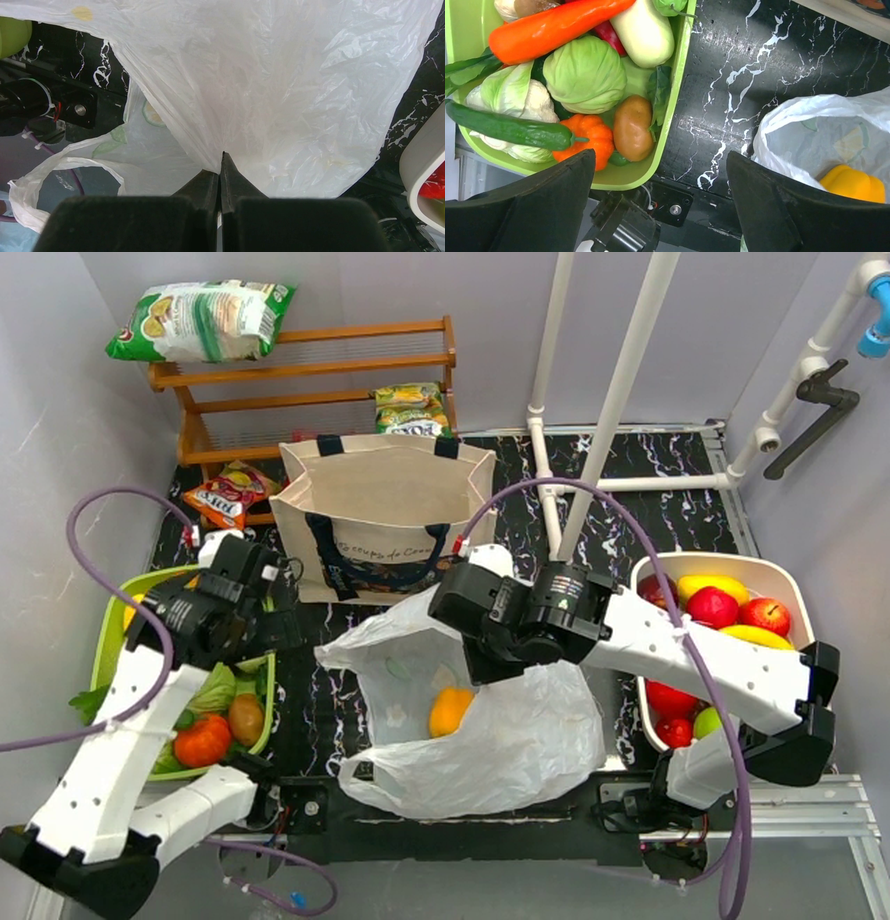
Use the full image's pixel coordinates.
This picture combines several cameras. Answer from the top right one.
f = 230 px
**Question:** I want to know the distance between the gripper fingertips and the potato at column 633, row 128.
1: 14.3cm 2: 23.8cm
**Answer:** 1: 14.3cm

